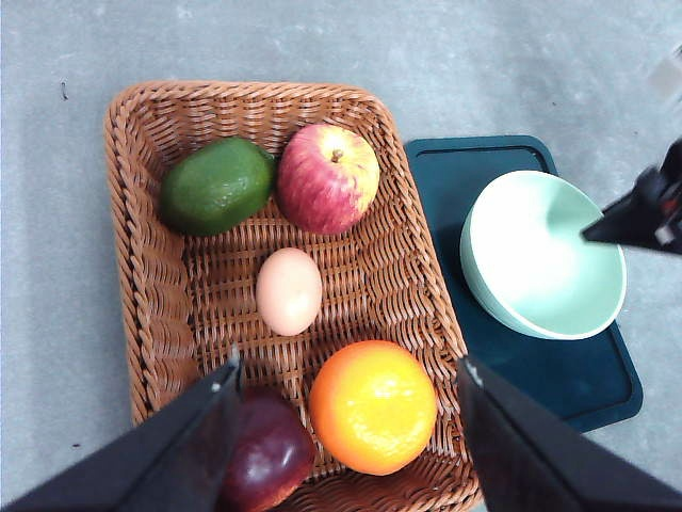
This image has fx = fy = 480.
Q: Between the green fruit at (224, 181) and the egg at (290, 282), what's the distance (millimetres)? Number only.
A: 76
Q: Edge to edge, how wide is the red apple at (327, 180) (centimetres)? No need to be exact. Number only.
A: 7
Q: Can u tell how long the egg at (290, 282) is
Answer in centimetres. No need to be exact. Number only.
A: 6
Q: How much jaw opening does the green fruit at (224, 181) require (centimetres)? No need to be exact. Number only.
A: 5
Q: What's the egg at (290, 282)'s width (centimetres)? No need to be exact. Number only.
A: 4
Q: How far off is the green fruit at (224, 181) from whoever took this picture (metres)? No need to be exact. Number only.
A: 0.31
